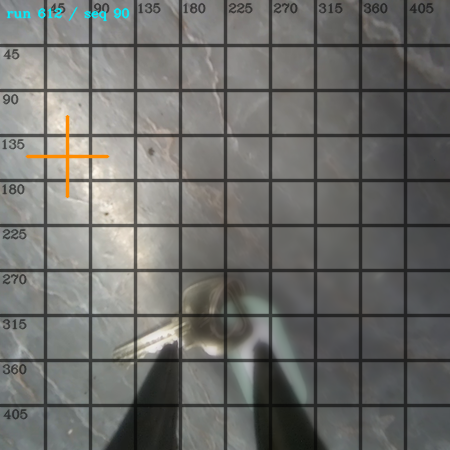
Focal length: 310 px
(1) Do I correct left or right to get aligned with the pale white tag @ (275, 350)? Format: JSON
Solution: {"answer": "right"}
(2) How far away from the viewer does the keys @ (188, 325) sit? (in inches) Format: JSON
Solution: {"answer_in": 4.3}
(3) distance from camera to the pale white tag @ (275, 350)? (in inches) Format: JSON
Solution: {"answer_in": 4.3}
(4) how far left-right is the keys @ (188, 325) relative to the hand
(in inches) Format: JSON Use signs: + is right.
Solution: {"right_in": -0.3}
